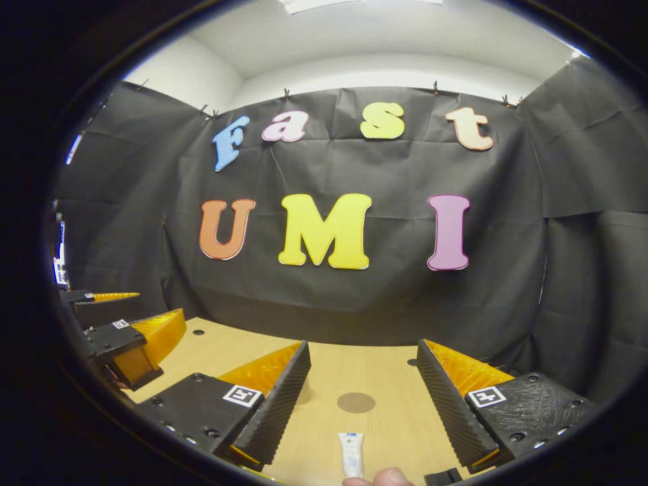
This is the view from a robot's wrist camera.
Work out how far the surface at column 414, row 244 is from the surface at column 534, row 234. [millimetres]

534

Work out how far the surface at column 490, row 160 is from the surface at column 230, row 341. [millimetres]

1318

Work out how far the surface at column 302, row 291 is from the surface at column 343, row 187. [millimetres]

477

